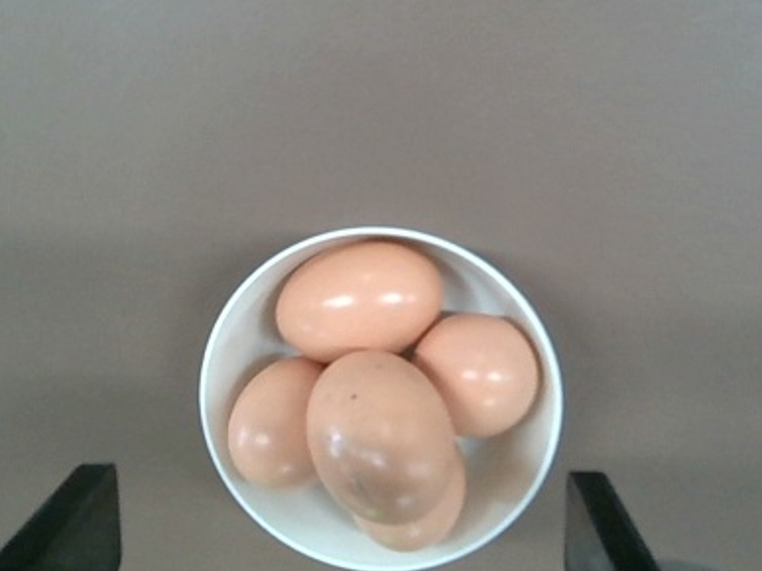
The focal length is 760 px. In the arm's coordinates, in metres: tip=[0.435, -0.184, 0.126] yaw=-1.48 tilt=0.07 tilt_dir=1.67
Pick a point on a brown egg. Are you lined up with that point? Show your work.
Brown egg: pixel (479, 361)
Spot straight below the gripper: (373, 390)
Gap right in the image ≈ 0.031 m
Gap up in the image ≈ 0.001 m
Image right, in the arm's axes = (cos(yaw), sin(yaw)) = (cos(-1.48), sin(-1.48)) = (0.091, -0.996)
Image up, in the arm's axes = (-sin(yaw), cos(yaw)) = (0.996, 0.091)
Move = gap right × image right + gap up × image up = 0.031 × (0.091, -0.996) + 0.001 × (0.996, 0.091) = (0.004, -0.031) m
Target = tip + move = (0.435, -0.184) + (0.004, -0.031) = (0.439, -0.215) m
Length of the move = √(0.004² + (-0.031)²) = 0.031 m
Lined up (within 0.02 m)? 0.031 ≥ 0.02, so no
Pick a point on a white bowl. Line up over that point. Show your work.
White bowl: pixel (508, 465)
Spot straight below the gripper: (373, 390)
Gap right in the image ≈ 0.042 m
Gap up in the image ≈ -0.041 m
Image right, in the arm's axes = (cos(yaw), sin(yaw)) = (cos(-1.48), sin(-1.48)) = (0.091, -0.996)
Image up, in the arm's axes = (-sin(yaw), cos(yaw)) = (0.996, 0.091)
Move = gap right × image right + gap up × image up = 0.042 × (0.091, -0.996) + (-0.041) × (0.996, 0.091) = (-0.037, -0.046) m
Target = tip + move = (0.435, -0.184) + (-0.037, -0.046) = (0.398, -0.230) m
Length of the move = √((-0.037)² + (-0.046)²) = 0.059 m
Already lined up (within 0.02 m)? 0.059 ≥ 0.02, so no
